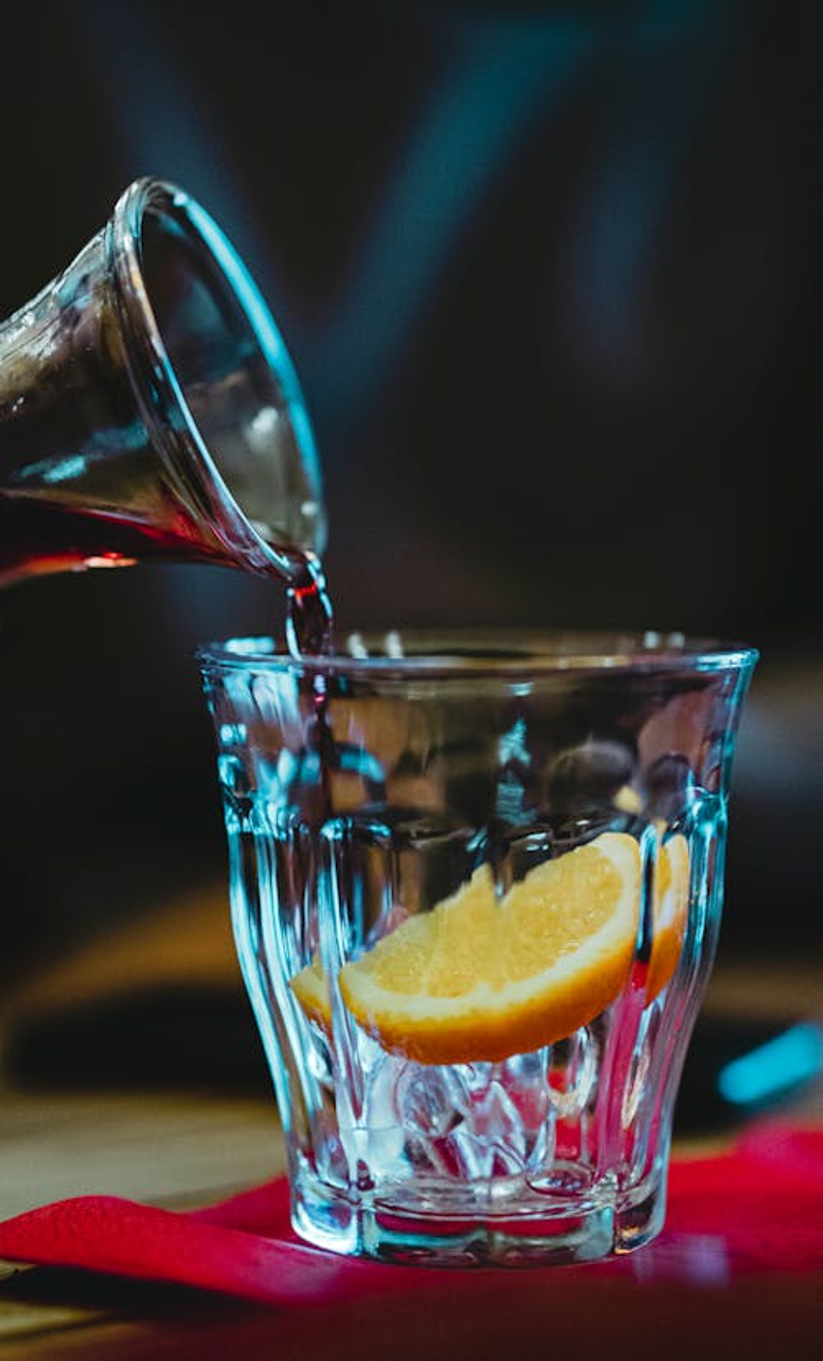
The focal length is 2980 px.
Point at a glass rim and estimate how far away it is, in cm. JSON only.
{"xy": [483, 654], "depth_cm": 51.6}
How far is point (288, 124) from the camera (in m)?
0.60
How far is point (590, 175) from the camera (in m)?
0.60
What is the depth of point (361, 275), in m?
0.61
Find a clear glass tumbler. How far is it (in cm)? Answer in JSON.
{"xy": [476, 925], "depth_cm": 43.6}
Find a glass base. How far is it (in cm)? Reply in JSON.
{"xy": [479, 1223], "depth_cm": 43.7}
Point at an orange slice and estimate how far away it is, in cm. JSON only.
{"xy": [499, 961], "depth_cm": 43.3}
